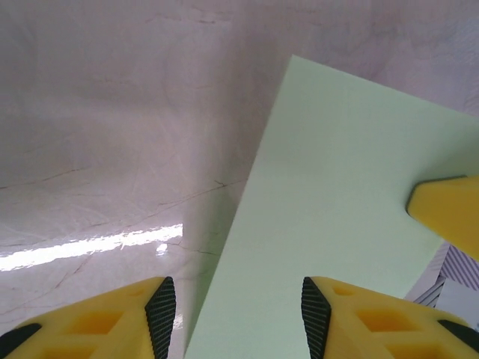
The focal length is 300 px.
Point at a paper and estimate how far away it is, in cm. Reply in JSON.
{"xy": [348, 143], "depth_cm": 12.5}
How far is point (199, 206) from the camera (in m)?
0.156
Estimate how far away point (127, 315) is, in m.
0.066
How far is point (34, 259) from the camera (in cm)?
11.4
